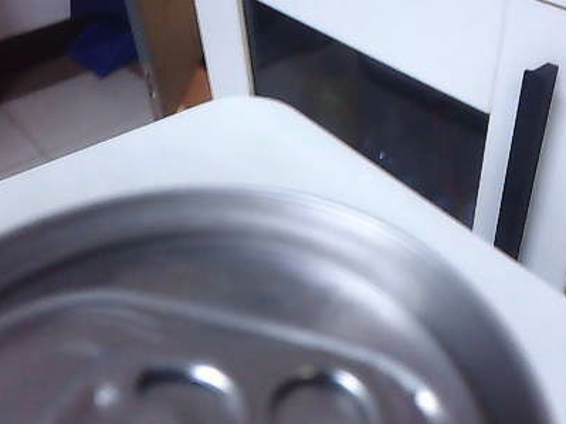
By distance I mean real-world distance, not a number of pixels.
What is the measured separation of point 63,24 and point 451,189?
2046 millimetres

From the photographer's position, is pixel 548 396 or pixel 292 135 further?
pixel 292 135

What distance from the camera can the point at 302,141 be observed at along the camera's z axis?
0.434 metres

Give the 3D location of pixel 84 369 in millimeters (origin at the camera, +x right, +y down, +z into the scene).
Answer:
(-93, 74, 308)

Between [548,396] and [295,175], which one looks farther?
[295,175]

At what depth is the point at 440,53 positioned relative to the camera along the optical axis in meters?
0.370

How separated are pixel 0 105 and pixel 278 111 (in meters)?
1.810

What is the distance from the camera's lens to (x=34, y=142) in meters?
1.858

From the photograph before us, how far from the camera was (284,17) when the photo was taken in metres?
0.492

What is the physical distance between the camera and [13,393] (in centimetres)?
29.9

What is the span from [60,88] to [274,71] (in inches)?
67.46

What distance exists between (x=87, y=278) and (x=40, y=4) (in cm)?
201.6

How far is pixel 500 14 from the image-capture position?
324 millimetres

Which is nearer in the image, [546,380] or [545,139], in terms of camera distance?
[546,380]

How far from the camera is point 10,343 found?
0.323m

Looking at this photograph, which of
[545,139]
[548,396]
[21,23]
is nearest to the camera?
[548,396]

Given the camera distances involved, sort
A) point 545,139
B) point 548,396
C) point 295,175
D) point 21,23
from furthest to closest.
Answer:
1. point 21,23
2. point 295,175
3. point 545,139
4. point 548,396

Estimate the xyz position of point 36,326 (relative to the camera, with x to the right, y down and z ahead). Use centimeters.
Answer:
(-12.4, 5.8, 33.1)

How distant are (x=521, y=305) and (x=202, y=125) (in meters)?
0.251

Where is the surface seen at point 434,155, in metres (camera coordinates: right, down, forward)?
(0.100, -0.037, 0.420)

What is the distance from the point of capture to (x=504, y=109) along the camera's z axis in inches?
13.78

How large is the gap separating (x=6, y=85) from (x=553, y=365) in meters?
2.162

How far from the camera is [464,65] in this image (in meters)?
0.359
